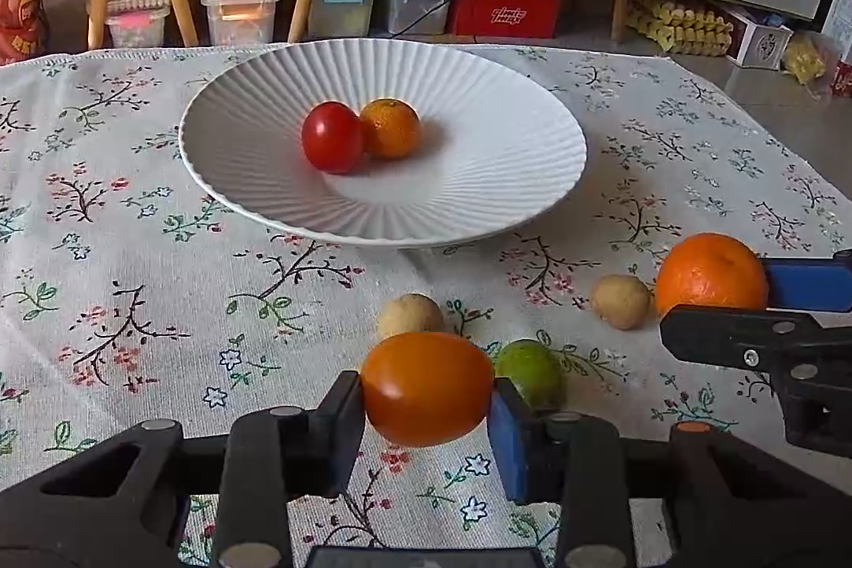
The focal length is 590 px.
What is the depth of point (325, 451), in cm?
10.3
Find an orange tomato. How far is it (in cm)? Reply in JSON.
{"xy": [427, 389], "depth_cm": 13.7}
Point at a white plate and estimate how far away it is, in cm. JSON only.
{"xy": [482, 188], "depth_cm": 29.3}
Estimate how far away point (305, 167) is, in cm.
30.4
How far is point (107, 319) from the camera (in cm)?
21.8
